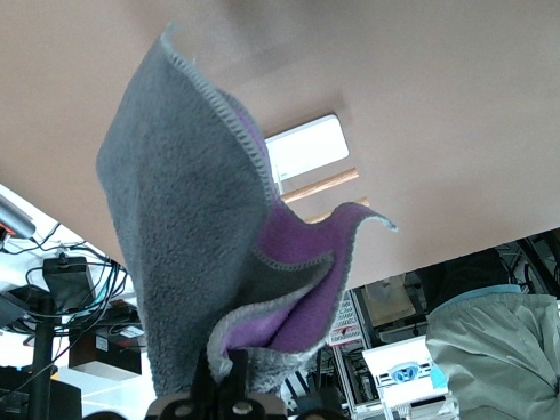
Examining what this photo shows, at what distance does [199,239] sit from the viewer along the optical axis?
165mm

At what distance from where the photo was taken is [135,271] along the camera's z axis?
165mm

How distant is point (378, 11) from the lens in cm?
52.1

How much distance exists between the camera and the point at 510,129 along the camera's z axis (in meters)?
0.77

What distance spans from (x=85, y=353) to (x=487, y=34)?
111.1 centimetres

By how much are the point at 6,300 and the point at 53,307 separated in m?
0.10

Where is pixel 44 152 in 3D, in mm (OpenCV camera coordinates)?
(-324, -79, 586)

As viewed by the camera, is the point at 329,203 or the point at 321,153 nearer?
the point at 321,153

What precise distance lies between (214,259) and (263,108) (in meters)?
0.48

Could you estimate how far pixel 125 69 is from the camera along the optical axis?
0.51 m

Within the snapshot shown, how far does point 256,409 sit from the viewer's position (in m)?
0.12

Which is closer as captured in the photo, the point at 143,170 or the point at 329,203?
the point at 143,170

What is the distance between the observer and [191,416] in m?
0.11

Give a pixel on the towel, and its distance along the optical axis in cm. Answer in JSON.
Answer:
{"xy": [183, 231], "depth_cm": 16.5}

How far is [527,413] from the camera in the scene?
1.37 m

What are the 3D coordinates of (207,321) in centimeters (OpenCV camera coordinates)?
(-2.7, 4.1, 16.0)

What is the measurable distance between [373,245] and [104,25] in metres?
0.77

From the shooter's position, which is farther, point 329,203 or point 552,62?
point 329,203
